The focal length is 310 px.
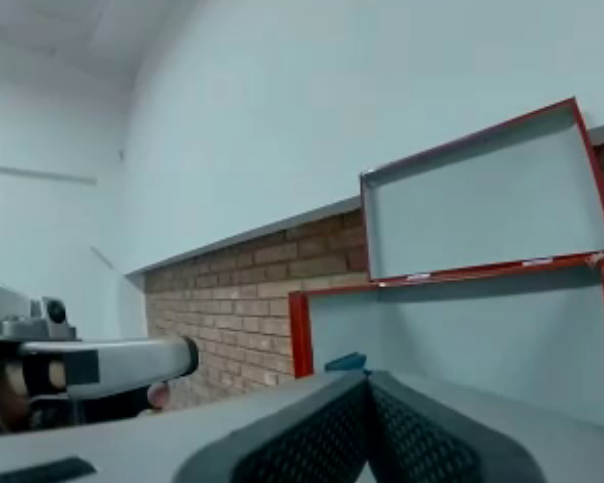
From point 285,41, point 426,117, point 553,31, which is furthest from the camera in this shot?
point 285,41

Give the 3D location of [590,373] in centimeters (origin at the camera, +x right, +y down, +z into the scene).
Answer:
(32.0, 16.8, 25.0)

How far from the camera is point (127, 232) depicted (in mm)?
2097

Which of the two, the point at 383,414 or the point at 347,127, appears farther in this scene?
the point at 347,127

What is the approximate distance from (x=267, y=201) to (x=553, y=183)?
655 mm

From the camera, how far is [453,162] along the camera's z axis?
41.9 centimetres

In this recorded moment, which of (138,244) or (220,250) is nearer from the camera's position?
(220,250)

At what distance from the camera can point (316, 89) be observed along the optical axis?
2.219 ft

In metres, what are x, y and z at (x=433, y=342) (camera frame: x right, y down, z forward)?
(0.182, 0.151, 0.411)

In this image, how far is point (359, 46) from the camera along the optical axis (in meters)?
0.575

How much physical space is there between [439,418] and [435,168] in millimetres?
437

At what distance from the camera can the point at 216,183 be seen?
1055 millimetres

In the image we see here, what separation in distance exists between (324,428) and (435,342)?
37.7cm

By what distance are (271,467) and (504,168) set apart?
43.3 cm

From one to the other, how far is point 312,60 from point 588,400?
842 mm

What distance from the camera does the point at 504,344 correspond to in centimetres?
33.4

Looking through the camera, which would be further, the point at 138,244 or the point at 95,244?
the point at 95,244

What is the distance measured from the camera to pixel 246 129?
0.912 m

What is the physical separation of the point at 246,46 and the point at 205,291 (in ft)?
3.352

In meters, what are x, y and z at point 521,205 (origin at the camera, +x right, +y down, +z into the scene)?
(0.287, -0.043, 0.340)

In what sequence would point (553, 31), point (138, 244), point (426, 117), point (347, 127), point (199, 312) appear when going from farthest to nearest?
point (138, 244)
point (199, 312)
point (347, 127)
point (426, 117)
point (553, 31)

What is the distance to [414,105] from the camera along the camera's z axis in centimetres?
47.8

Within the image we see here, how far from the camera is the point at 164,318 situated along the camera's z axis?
1.890 metres
